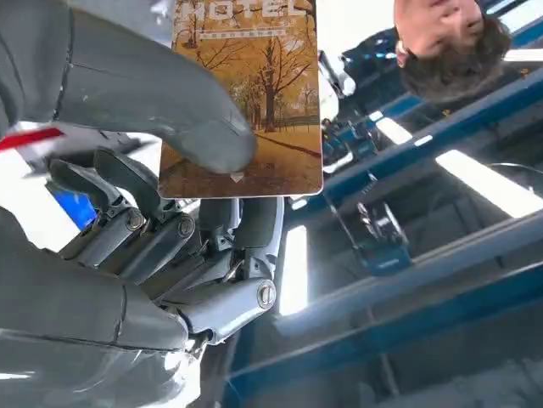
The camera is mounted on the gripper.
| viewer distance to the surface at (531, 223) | 2.129 meters |
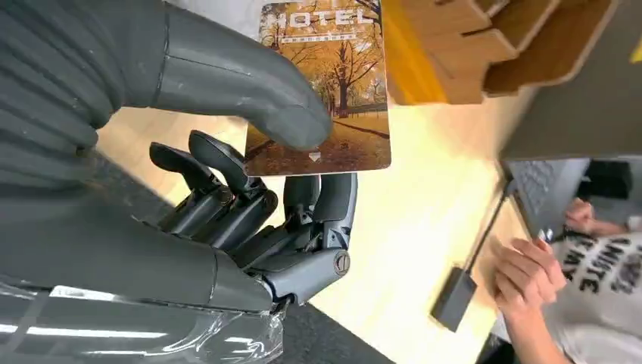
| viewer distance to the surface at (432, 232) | 0.390 meters |
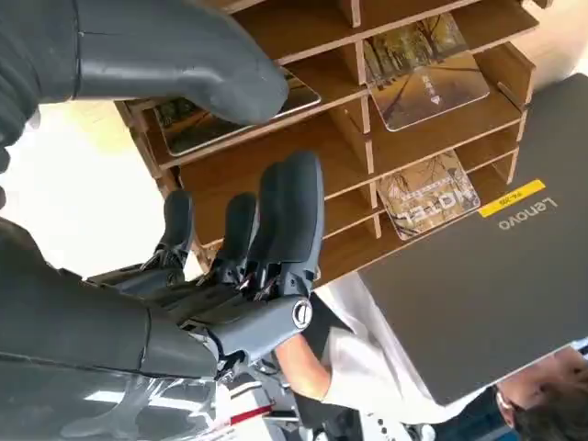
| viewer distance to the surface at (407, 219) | 0.236 meters |
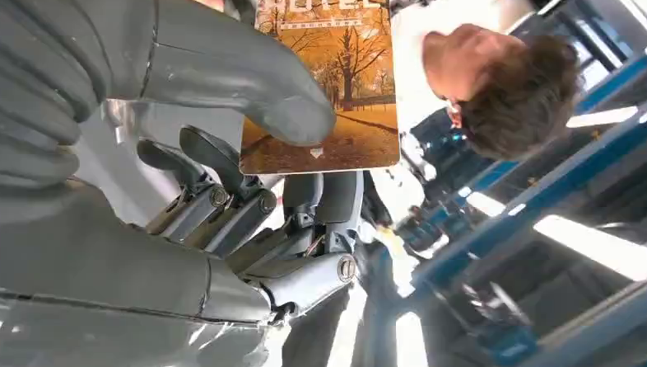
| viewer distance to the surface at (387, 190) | 1.995 meters |
